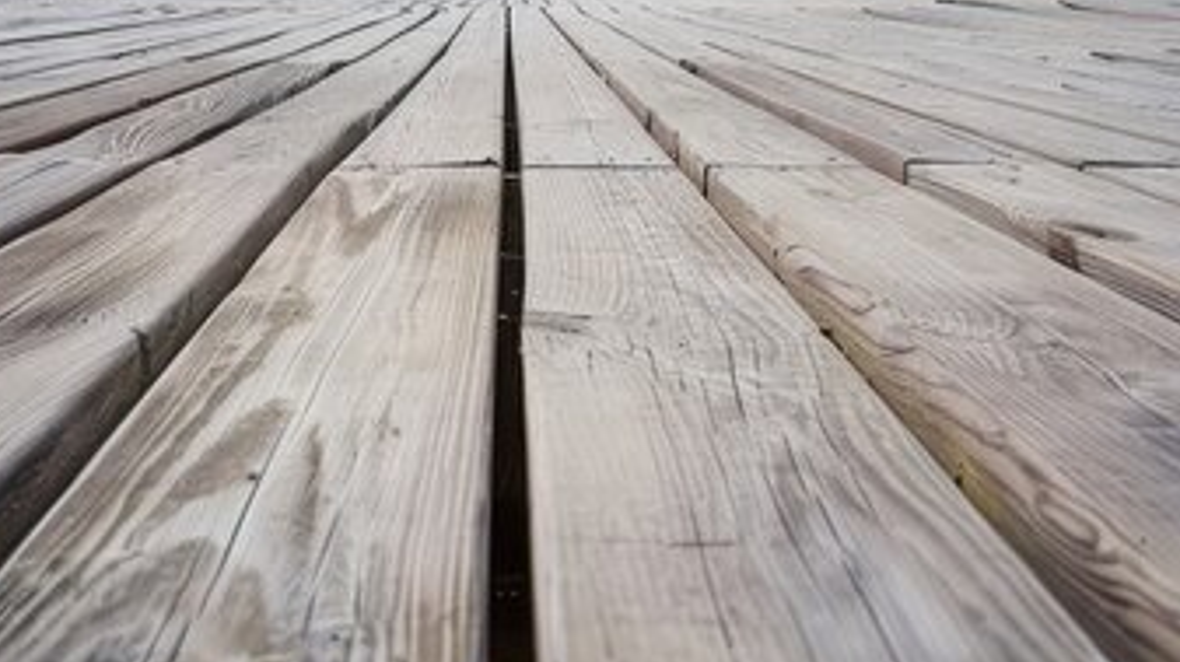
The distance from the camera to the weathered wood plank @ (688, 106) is 7.5 ft.
